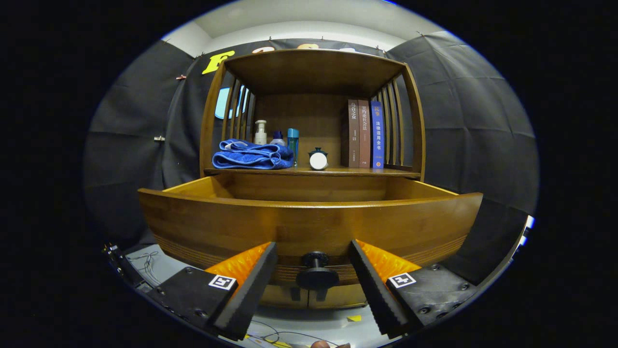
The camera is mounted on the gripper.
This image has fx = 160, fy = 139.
- Nearer to camera: the point at x=438, y=114, or the dark round drawer knob?
- the dark round drawer knob
- Is the point at x=407, y=253 nearer the camera than the wooden cabinet at x=314, y=73 is?
- yes
